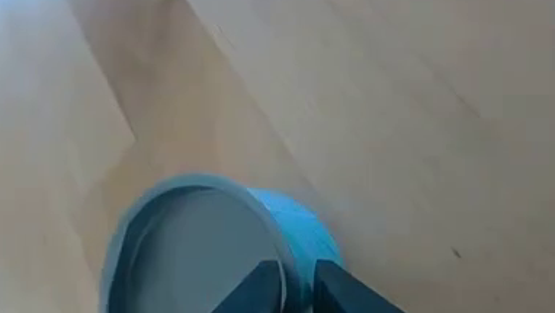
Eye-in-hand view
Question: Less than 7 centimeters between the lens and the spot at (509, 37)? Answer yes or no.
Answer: no

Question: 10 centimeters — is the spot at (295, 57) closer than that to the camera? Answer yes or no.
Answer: no

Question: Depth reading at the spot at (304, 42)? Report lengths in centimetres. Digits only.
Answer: 15.4

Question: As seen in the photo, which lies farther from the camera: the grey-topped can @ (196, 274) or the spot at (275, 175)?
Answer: spot at (275, 175)

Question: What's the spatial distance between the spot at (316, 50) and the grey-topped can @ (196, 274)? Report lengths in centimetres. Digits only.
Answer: 7.8

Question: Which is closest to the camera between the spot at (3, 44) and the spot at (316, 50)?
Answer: spot at (316, 50)

